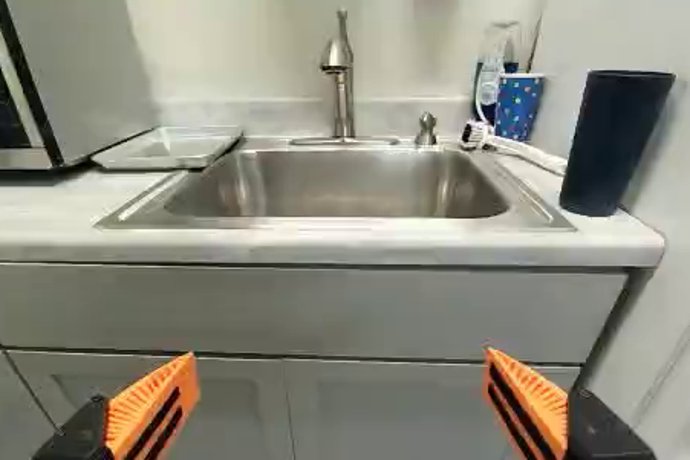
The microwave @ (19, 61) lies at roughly 550 millimeters from the camera.
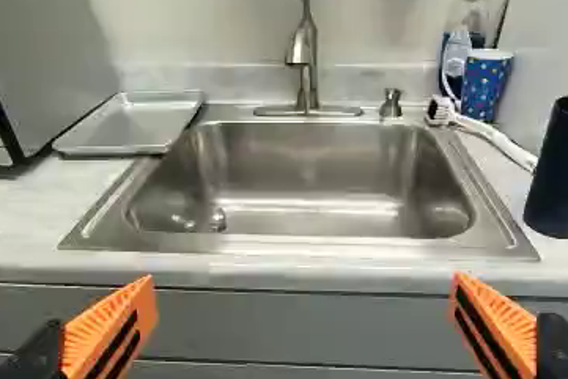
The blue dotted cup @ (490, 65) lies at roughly 741 millimeters from the camera.
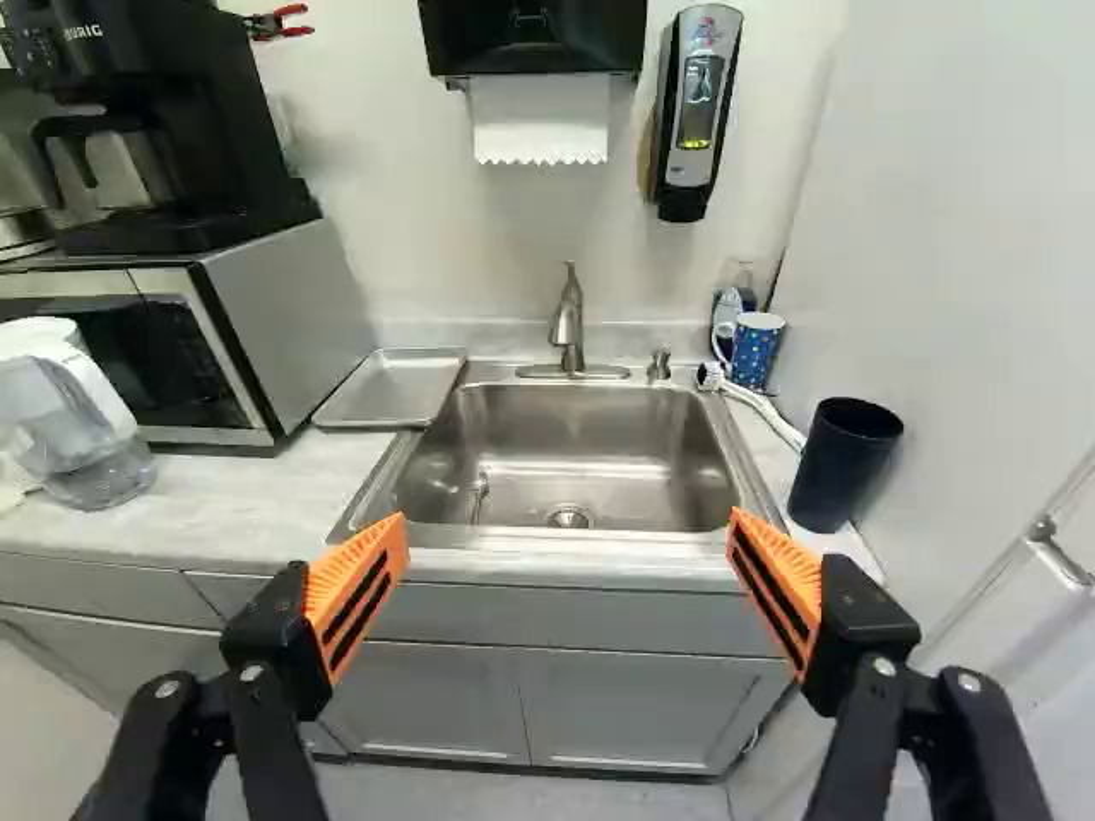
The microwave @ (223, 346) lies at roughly 586 millimeters from the camera.
